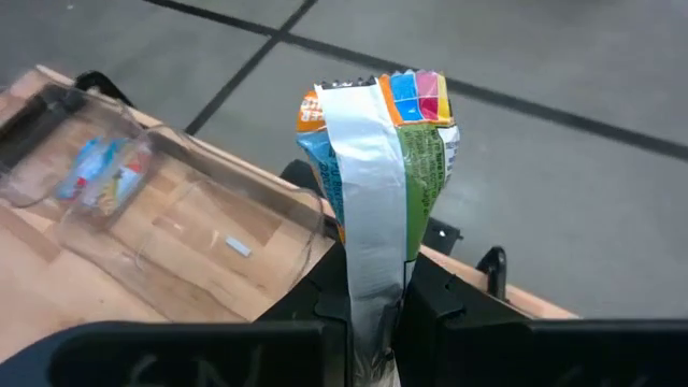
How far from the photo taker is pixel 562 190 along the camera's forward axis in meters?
1.334

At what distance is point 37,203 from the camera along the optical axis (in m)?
0.510

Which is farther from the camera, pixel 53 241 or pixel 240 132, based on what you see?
pixel 240 132

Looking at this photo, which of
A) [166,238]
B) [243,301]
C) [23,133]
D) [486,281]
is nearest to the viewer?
[486,281]

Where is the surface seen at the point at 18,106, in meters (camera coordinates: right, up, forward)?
(-0.573, 0.147, 0.615)

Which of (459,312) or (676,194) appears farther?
(676,194)

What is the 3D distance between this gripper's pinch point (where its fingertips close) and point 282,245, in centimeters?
33.5

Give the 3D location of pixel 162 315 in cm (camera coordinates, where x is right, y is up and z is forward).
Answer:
(-20.8, -14.7, 40.6)

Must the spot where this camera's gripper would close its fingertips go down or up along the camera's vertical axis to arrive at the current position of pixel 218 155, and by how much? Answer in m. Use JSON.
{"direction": "up", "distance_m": 0.068}

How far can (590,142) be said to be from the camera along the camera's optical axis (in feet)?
4.665

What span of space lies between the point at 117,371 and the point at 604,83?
6.595ft

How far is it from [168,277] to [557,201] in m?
1.362

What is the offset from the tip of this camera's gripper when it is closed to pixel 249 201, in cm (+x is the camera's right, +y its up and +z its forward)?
(-13.2, 0.3, 35.8)

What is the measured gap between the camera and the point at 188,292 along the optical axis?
41.6 cm

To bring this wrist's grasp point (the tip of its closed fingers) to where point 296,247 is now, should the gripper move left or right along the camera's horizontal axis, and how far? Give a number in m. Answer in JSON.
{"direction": "left", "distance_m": 0.065}

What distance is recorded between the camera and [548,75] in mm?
1620

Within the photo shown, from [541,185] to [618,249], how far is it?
1.081 ft

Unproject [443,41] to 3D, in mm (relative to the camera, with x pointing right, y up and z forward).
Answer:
(531, 772, 1810)

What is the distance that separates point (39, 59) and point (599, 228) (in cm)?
310.1

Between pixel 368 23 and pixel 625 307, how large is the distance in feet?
5.684

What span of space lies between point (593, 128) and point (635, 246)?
0.521 m

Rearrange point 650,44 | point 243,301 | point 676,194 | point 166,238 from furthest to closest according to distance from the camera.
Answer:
point 650,44 > point 676,194 > point 166,238 > point 243,301

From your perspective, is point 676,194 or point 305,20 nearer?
point 676,194

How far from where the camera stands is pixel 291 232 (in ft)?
1.433

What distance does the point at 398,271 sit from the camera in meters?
0.078

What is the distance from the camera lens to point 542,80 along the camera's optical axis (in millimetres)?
1611

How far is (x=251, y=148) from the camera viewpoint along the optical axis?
5.217 feet
